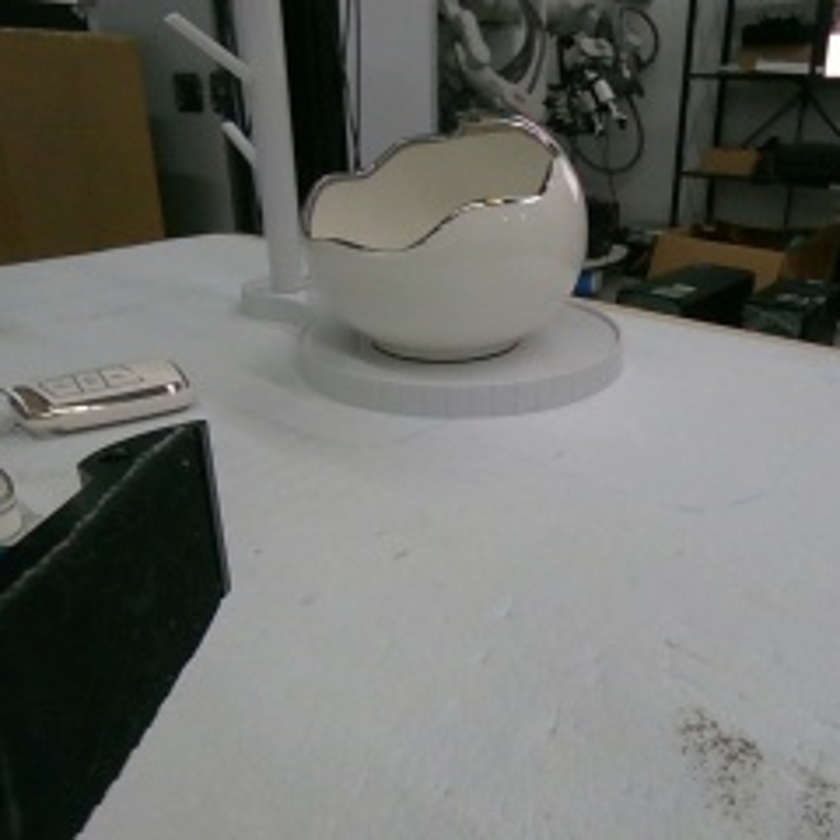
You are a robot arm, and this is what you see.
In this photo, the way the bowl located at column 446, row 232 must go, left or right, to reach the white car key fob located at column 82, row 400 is left.
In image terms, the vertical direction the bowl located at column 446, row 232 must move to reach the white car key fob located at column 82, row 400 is down.
